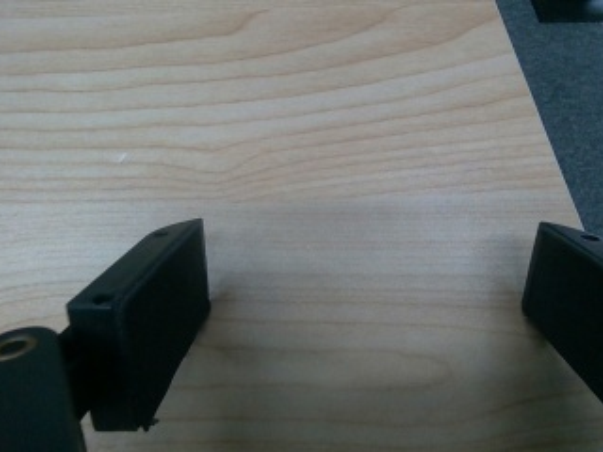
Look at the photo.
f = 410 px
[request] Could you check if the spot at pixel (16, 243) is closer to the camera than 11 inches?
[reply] Yes.
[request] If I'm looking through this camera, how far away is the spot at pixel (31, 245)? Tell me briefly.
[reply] 4.5 inches from the camera.
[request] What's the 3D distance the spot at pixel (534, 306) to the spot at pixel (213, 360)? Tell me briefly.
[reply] It's about 3.0 inches.
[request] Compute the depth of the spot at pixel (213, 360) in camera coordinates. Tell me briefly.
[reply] Depth: 3.9 inches.
